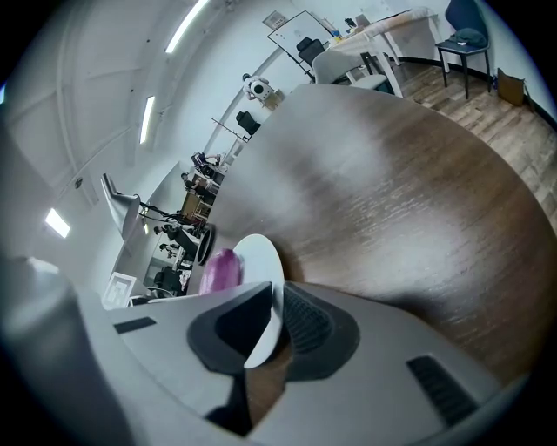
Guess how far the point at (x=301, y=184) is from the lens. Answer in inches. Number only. 6.1
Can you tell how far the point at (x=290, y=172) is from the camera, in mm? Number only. 189
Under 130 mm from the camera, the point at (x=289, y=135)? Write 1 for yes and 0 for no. 0
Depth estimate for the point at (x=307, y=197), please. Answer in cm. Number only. 13.8
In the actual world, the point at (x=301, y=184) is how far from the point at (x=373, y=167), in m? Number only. 0.082
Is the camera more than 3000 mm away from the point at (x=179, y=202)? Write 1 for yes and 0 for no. 1
